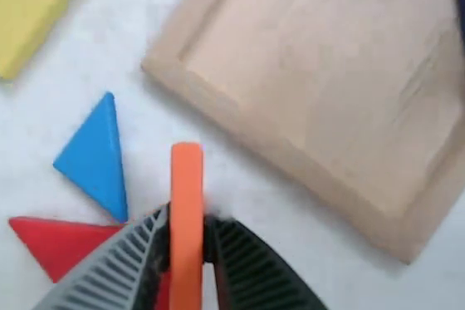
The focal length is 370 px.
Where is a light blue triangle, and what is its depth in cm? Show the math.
Location: (95, 159)
Opposite edges: (53, 165), (121, 156)
Apparent span = sqrt((121 - 53)^2 + (165 - 156)^2) = 69 px
Real span ≈ 2.7 cm
Depth = focal length * real span / apparent span = 370 * 2.7 / 69 = 14.5 cm
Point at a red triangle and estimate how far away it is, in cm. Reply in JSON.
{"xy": [59, 242], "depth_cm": 14.1}
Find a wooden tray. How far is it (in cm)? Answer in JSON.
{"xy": [266, 146], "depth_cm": 14.6}
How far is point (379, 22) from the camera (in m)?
0.144
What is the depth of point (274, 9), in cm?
14.6
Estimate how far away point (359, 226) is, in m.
0.143
